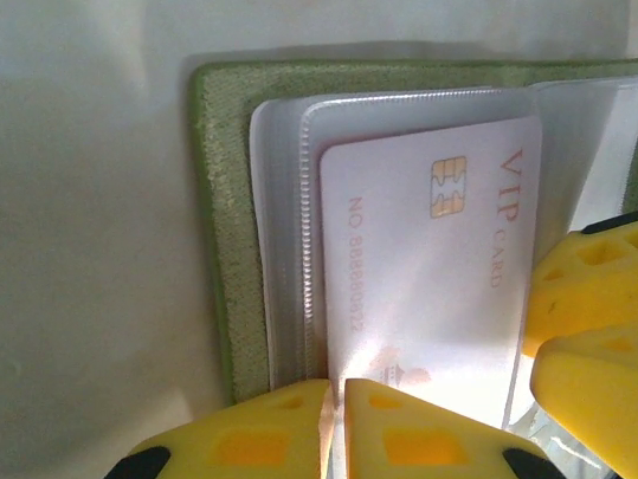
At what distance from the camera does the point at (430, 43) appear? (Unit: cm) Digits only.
9.6
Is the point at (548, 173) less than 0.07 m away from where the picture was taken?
no
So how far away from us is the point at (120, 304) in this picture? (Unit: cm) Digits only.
7.0
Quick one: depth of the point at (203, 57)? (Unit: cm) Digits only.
6.8
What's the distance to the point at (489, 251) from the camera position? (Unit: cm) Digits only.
10.1
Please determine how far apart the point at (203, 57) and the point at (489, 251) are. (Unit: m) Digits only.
0.070
